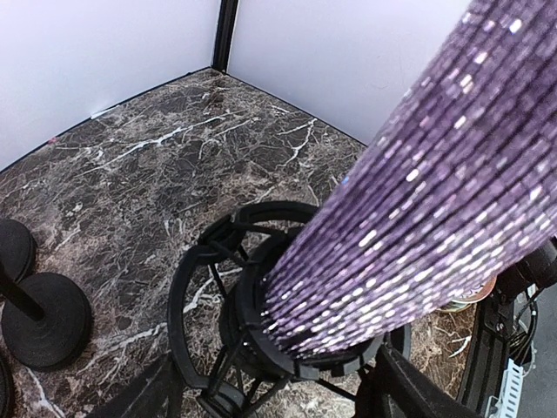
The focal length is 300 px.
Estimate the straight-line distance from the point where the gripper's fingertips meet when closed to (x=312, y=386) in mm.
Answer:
213

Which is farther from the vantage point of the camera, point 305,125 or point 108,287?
point 305,125

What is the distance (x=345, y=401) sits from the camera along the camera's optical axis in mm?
255

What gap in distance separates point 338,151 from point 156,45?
42.4 cm

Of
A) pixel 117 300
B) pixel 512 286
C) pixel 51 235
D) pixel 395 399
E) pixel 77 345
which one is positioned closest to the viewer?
pixel 395 399

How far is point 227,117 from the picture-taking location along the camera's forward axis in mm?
526

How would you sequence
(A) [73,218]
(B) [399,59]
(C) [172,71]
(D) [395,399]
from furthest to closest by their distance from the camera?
(C) [172,71]
(B) [399,59]
(A) [73,218]
(D) [395,399]

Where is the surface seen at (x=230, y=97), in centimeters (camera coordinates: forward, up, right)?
(57.4, 22.7, -8.3)

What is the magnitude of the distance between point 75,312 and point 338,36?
0.636 metres

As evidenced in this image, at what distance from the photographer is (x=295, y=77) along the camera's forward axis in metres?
0.644

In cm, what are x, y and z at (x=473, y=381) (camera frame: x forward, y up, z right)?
(28.0, -22.2, 26.1)

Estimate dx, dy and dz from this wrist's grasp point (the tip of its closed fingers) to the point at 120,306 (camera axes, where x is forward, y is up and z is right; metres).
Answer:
(0.182, -0.046, -0.160)

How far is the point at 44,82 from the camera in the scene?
35.5cm

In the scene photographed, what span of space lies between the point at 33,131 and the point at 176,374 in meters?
0.510

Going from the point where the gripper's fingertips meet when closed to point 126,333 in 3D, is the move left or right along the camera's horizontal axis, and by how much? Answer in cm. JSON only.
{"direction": "left", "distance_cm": 14.7}

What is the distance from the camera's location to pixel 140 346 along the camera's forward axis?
0.253 metres

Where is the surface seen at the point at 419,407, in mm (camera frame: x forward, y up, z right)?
(57, -49, 37)

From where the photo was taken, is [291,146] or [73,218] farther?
[291,146]

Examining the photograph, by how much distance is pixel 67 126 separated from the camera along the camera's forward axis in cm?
44.3

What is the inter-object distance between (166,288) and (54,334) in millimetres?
132

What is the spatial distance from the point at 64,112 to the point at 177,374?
52.4 centimetres

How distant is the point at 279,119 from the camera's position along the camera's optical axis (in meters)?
0.556

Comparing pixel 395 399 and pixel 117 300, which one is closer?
pixel 395 399

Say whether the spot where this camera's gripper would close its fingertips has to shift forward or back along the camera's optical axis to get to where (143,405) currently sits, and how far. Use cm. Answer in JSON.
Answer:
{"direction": "back", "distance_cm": 3.0}

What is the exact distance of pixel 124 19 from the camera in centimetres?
41.4

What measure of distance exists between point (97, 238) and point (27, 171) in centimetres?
19.6

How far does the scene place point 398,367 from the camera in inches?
2.93
